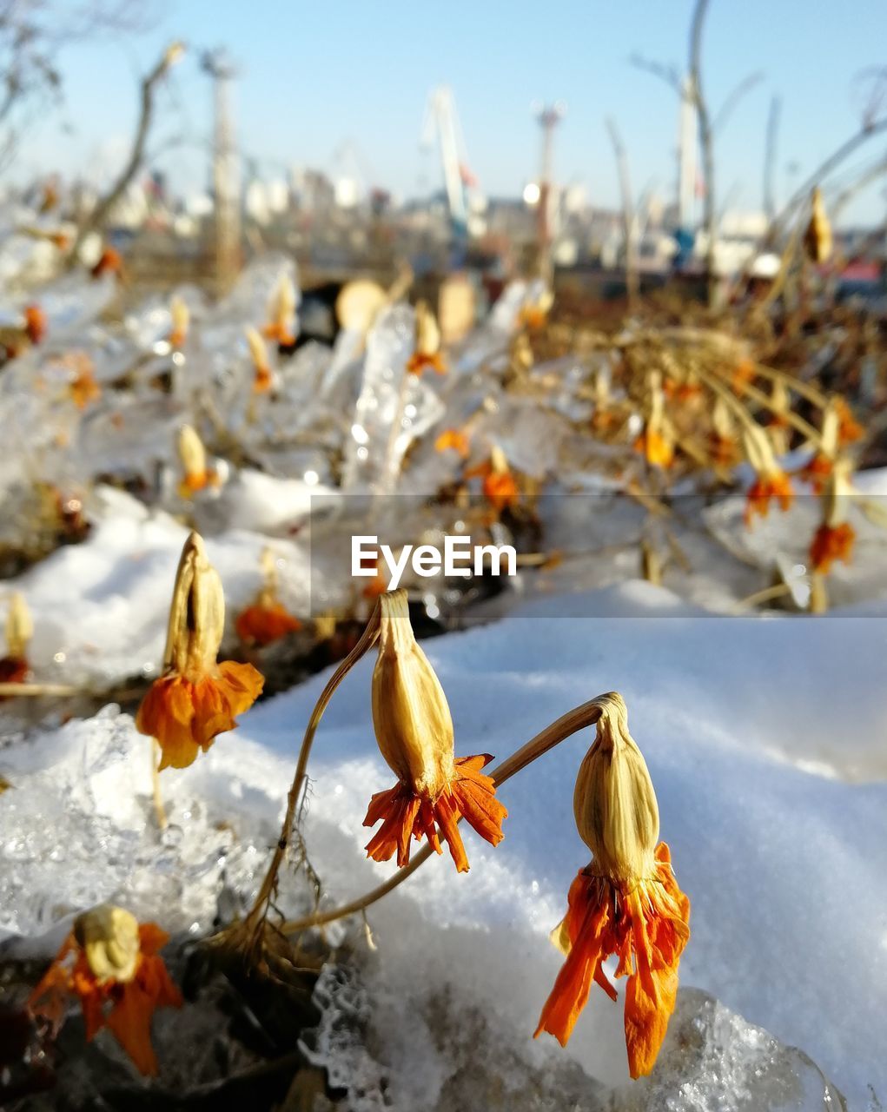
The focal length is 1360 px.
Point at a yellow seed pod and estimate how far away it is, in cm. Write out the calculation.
Position in the image: (410, 704)
Edge pixels: (386, 592), (430, 797)
Size in the image = √((430 − 386)² + (797 − 592)²) = 210 px
Physical size ≈ 2.3 cm
Depth = focal length × physical size / size in the image = 1360 × 2.3 / 210 = 14.9 cm
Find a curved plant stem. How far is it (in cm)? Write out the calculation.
Position in the image: (497, 775)
Edge pixels: (286, 933), (604, 695)
Size in the image = √((604 − 286)² + (933 − 695)²) = 397 px
Physical size ≈ 4.5 cm
Depth = focal length × physical size / size in the image = 1360 × 4.5 / 397 = 15.4 cm
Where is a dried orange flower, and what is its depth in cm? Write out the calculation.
Position in the image: (619, 900)
Edge pixels: (612, 693), (632, 1076)
Size in the image = √((632 − 612)² + (1076 − 693)²) = 384 px
Physical size ≈ 4.0 cm
Depth = focal length × physical size / size in the image = 1360 × 4.0 / 384 = 14.2 cm
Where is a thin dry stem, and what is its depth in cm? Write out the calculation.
Position in the image: (301, 771)
Edge pixels: (250, 931), (377, 602)
Size in the image = √((377 − 250)² + (931 − 602)²) = 353 px
Physical size ≈ 4.3 cm
Depth = focal length × physical size / size in the image = 1360 × 4.3 / 353 = 16.6 cm
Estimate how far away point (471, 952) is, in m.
0.180
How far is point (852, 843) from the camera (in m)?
0.190
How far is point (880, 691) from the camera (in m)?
0.238
